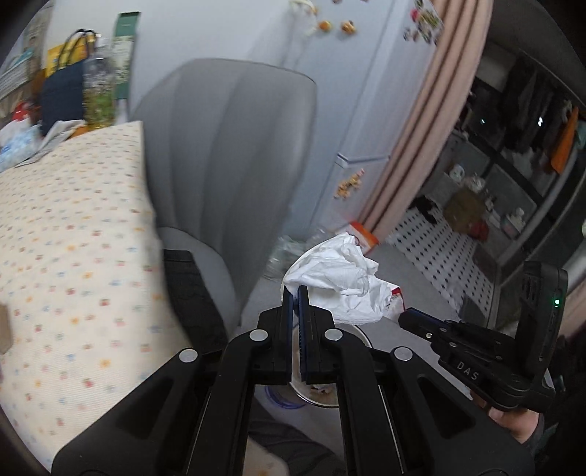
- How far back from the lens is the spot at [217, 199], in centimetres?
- roughly 49.5 centimetres
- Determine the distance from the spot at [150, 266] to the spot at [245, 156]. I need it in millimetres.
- roughly 302 millimetres
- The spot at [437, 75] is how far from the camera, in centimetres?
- roughly 73.7 centimetres
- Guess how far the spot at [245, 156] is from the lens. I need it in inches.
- roughly 16.5 inches
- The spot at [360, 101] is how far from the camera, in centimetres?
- roughly 70.6 centimetres
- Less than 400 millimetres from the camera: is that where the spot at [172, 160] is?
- no
